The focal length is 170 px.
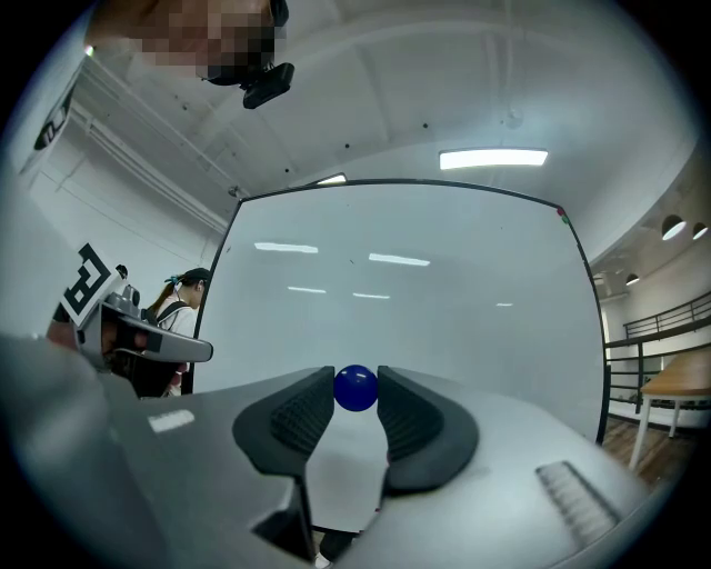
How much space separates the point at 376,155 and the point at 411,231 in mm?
2150

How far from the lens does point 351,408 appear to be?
3.97 inches

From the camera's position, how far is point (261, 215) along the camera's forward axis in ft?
1.45

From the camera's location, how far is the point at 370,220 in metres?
0.38

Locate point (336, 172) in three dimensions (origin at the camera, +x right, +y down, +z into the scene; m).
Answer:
(-0.301, -1.655, 2.203)

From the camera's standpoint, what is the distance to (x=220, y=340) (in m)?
0.33

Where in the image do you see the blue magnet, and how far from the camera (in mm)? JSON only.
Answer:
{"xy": [356, 388], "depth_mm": 103}

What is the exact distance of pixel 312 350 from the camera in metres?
0.30

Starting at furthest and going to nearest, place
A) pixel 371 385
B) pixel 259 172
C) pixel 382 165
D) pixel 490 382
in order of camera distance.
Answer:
pixel 259 172 → pixel 382 165 → pixel 490 382 → pixel 371 385

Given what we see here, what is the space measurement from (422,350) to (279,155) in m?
2.89

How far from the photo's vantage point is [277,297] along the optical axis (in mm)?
345

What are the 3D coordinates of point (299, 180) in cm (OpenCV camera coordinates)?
(-91.6, -167.5, 237.0)

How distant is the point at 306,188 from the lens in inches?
17.78

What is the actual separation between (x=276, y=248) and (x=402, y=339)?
0.36 meters

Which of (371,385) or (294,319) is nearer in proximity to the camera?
(371,385)

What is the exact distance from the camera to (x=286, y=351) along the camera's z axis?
0.30 m

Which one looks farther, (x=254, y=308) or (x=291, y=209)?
(x=291, y=209)

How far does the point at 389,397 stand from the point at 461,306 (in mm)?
270
